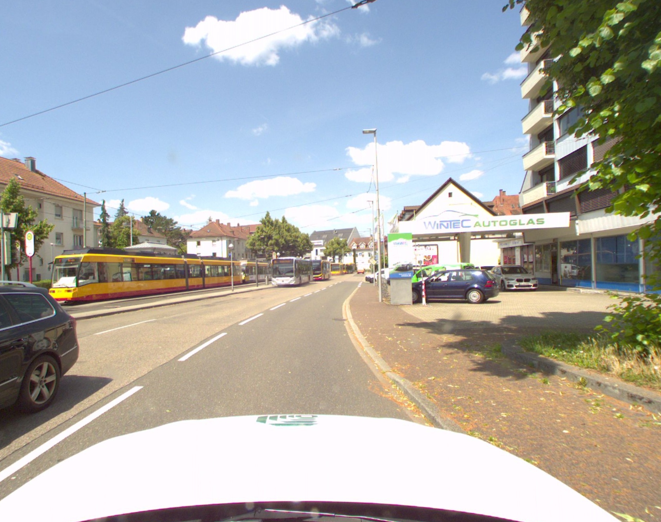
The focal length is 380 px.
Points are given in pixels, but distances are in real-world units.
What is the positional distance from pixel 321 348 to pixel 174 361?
9.44 feet

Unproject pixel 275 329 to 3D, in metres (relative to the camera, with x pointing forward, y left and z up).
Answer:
(10.28, 1.58, -1.87)

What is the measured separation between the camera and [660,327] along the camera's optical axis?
498cm

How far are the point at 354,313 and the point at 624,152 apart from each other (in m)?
10.4

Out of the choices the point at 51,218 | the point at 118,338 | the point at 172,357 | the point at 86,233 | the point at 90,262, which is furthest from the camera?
the point at 86,233

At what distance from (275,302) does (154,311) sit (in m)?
6.01

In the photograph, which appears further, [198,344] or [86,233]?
[86,233]

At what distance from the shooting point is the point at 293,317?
12.9 meters

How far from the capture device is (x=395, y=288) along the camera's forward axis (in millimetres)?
16640

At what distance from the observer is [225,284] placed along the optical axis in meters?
40.8

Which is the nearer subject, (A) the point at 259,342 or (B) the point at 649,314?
(B) the point at 649,314

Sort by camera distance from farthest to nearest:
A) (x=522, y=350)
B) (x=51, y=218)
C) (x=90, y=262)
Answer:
1. (x=51, y=218)
2. (x=90, y=262)
3. (x=522, y=350)

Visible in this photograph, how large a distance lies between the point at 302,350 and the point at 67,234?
140ft

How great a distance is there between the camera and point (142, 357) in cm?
671

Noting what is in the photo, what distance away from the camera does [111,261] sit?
2217cm

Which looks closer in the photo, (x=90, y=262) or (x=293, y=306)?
(x=293, y=306)

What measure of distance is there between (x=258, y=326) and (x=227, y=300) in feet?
34.8

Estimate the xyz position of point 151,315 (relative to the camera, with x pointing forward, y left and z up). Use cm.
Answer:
(1344, 681, -202)

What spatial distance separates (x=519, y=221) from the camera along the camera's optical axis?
899 inches

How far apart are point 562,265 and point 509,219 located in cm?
634

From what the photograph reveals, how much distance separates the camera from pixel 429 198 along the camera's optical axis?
51857 mm

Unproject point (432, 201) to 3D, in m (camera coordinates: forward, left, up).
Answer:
(51.80, -12.82, 7.56)

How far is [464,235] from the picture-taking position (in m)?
27.4
